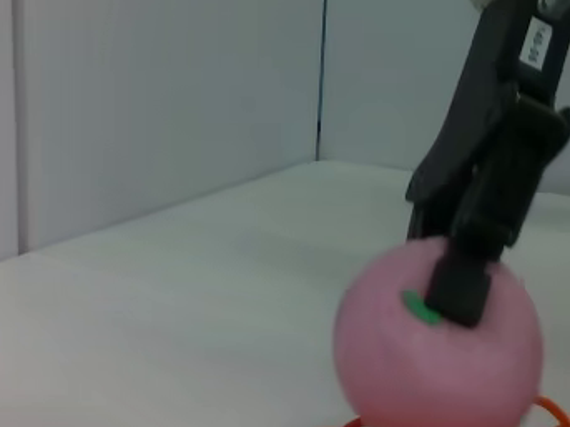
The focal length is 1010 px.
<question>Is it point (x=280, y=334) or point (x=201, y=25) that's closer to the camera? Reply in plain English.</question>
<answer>Point (x=280, y=334) is in front.</answer>
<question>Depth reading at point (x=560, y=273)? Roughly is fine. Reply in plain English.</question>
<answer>It's 0.66 m away.</answer>
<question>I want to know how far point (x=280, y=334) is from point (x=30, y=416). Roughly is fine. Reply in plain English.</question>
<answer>approx 0.15 m</answer>
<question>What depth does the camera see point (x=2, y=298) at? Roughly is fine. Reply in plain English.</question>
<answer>Around 0.59 m.</answer>
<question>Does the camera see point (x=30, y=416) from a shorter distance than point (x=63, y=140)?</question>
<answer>Yes</answer>
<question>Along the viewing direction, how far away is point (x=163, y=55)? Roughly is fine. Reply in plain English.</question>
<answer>Its depth is about 0.74 m.</answer>
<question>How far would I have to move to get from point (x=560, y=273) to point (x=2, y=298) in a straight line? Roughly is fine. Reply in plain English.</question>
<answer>Close to 0.35 m.</answer>
